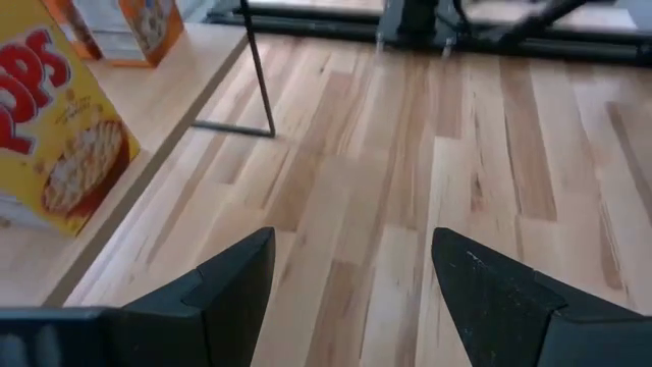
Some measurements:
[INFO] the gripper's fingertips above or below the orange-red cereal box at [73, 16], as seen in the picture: below
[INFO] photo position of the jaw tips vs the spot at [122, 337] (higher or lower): higher
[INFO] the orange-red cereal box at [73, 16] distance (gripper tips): 31 cm
